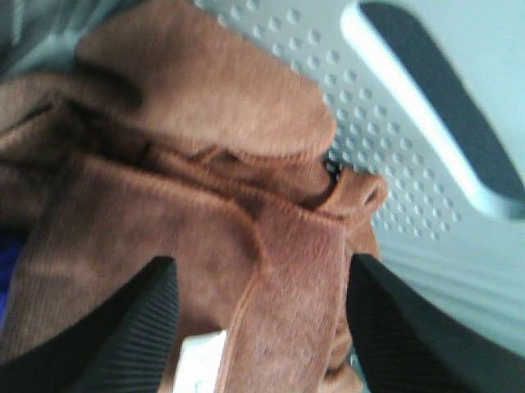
**lateral delta fingertips to the towel at 206,140
No need to be exact.**
Left by 19mm.

**Determine, in the wrist camera frame, whether the TCP must shift up or down to point straight at the small white tag at 202,365.
Options: down | up**
down

**By how much, and which way, is the small white tag at 202,365 off to the side of the gripper?
Options: right by 20mm | left by 20mm**
left by 20mm

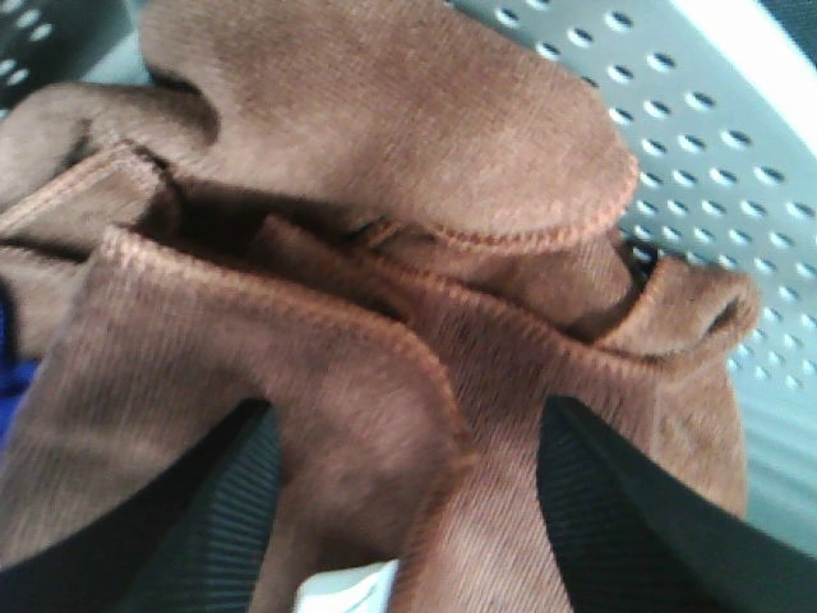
**lateral delta fingertips to the reddish-brown towel at 384,256
No need to be exact.**
Left by 4mm.

**Determine, in the wrist camera frame, whether the TCP must shift up or down to point straight at the reddish-brown towel at 384,256.
Options: down | up**
up

**By how much, and which way, is the grey perforated basket at 715,192 off to the side of the gripper?
Options: left by 63mm | right by 63mm**
right by 63mm

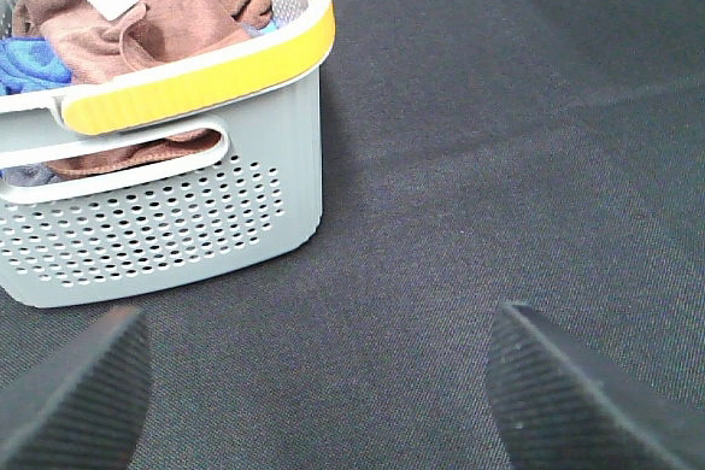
**lateral delta fingertips to the reddish-brown towel at 137,6
Options: left by 139mm | right by 139mm**
left by 139mm

**Determine, in the wrist camera frame, whether the TCP must shift up or down to point straight at the reddish-brown towel at 137,6.
Options: up | down**
up

**By how much, and which way, is the grey perforated basket at 175,230 off to the side of the gripper?
Options: left by 85mm | right by 85mm**
left by 85mm

